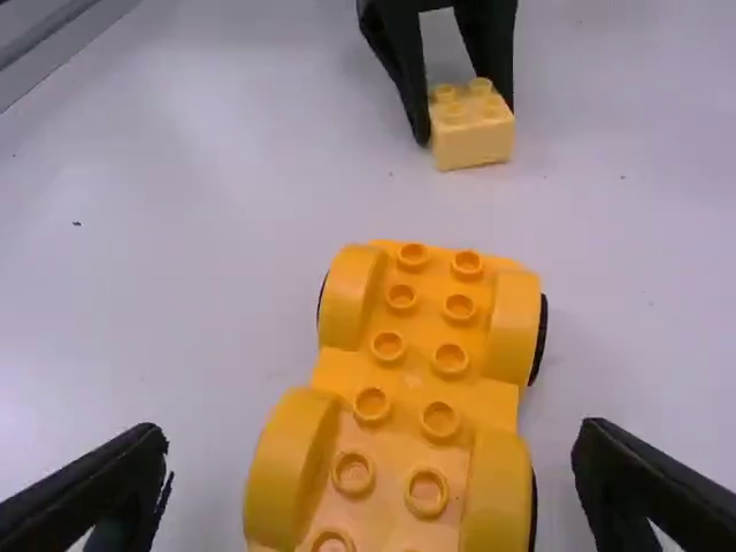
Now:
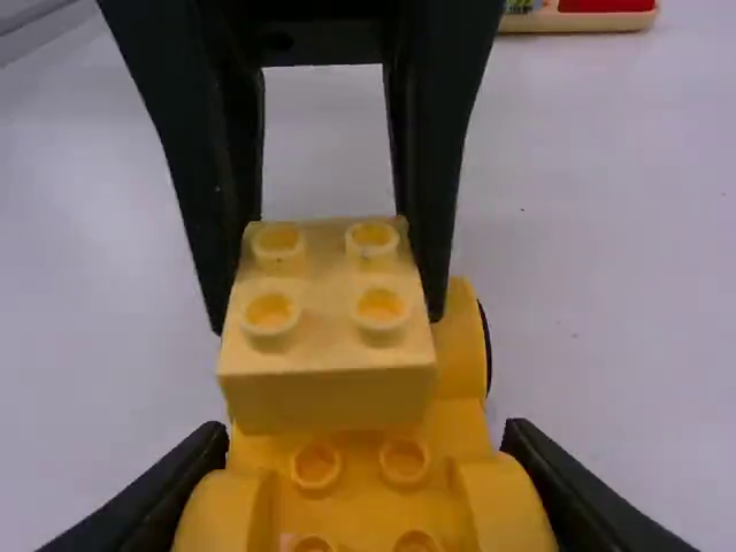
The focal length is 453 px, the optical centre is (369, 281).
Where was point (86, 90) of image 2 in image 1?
[222, 29]
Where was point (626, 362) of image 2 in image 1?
[692, 346]
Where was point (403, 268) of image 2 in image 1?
moved
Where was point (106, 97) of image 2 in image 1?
[239, 38]
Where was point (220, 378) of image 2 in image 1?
moved
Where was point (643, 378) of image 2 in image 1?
[705, 363]
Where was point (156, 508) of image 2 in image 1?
on the gripper
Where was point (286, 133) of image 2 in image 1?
hidden
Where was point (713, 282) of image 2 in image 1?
out of view
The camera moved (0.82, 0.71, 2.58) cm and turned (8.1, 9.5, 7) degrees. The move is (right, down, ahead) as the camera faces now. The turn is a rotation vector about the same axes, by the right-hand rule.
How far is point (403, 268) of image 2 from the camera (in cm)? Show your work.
In image 1: it moved, so can't triangulate
Depth by eye ≈ 8.2 cm
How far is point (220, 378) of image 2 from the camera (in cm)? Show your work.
In image 1: it moved, so can't triangulate
Depth by eye ≈ 6.8 cm
